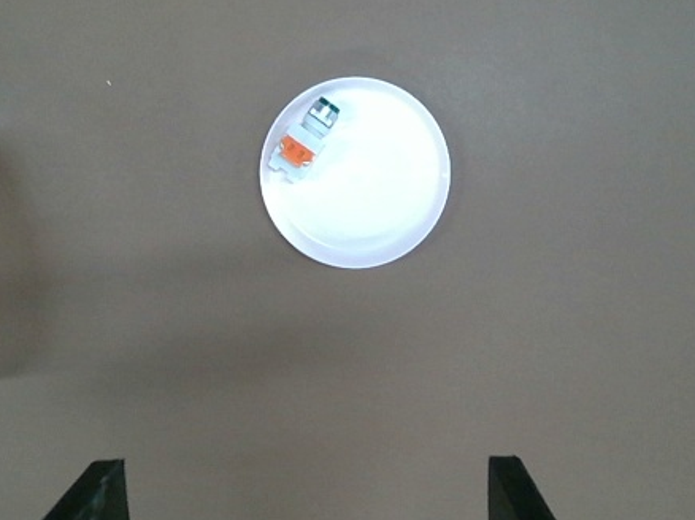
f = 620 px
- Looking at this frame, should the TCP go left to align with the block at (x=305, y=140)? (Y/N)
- Y
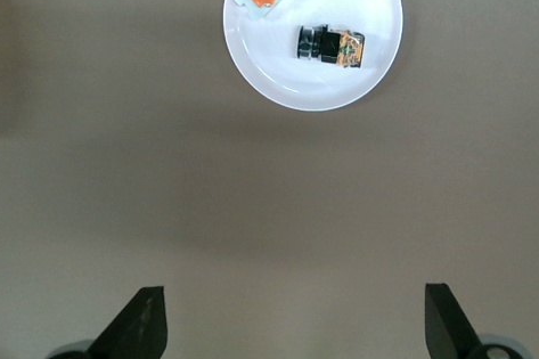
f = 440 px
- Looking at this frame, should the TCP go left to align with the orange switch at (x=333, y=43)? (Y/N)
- N
